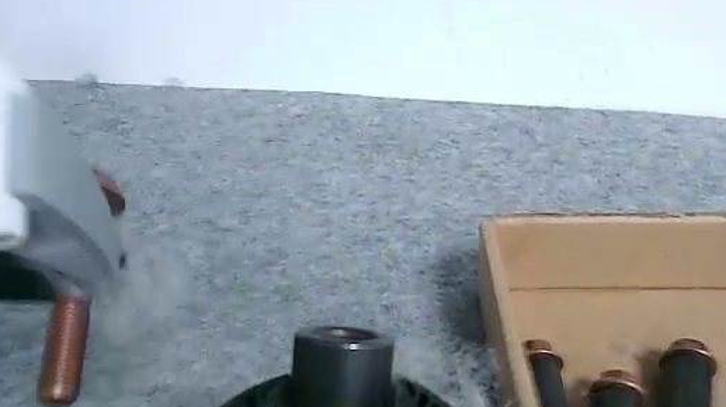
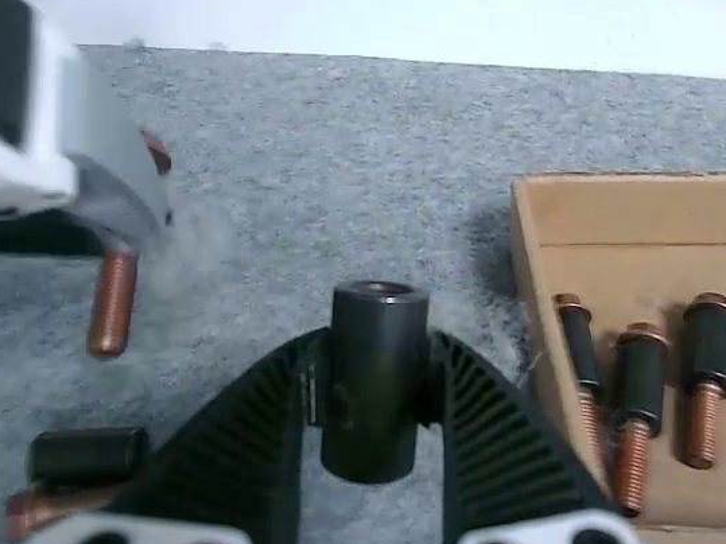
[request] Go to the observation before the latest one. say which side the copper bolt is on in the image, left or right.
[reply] left
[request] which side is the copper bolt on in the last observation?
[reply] left
